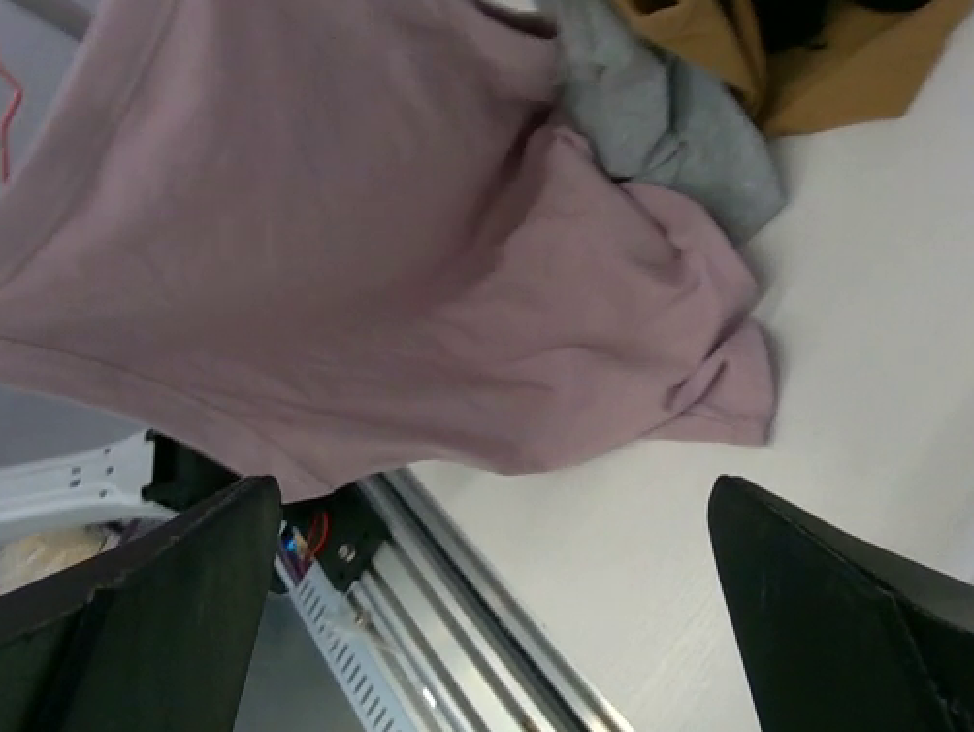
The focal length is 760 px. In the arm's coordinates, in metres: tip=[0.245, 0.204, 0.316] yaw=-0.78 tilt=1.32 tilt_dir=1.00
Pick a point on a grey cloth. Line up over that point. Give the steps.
Grey cloth: pixel (664, 127)
Going straight down, the gripper lands at: (888, 604)
Gap right in the image ≈ -0.057 m
Gap up in the image ≈ 0.270 m
Image right, in the arm's axes = (cos(yaw), sin(yaw)) = (cos(-0.78), sin(-0.78)) = (0.711, -0.703)
Image up, in the arm's axes = (-sin(yaw), cos(yaw)) = (0.703, 0.711)
Move = gap right × image right + gap up × image up = -0.057 × (0.711, -0.703) + 0.270 × (0.703, 0.711) = (0.149, 0.232) m
New position = tip + move = (0.245, 0.204) + (0.149, 0.232) = (0.394, 0.436) m
Length of the move = √(0.149² + 0.232²) = 0.276 m
Lined up to begin with (within 0.02 m)? 0.276 ≥ 0.02, so no
